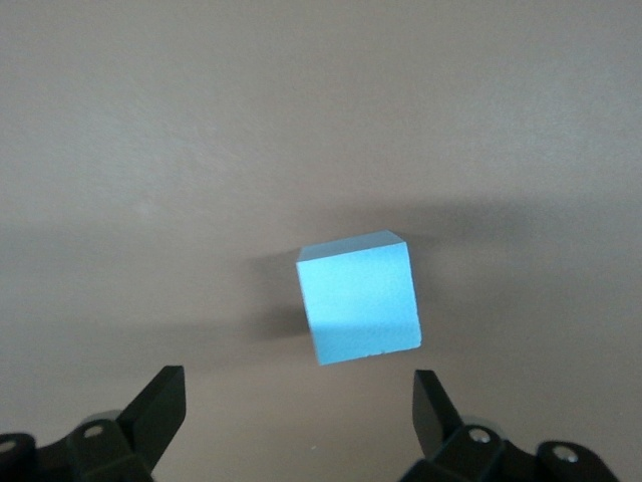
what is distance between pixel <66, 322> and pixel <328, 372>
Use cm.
Roughly 18.7cm in a straight line.

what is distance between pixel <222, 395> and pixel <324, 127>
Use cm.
Roughly 20.2cm in a straight line.

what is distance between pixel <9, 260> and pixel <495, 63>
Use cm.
Roughly 35.5cm in a straight line.

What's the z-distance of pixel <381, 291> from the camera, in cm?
Approximately 20.4cm.

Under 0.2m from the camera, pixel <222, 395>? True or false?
false

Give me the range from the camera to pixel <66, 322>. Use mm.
I'd estimate 270mm.

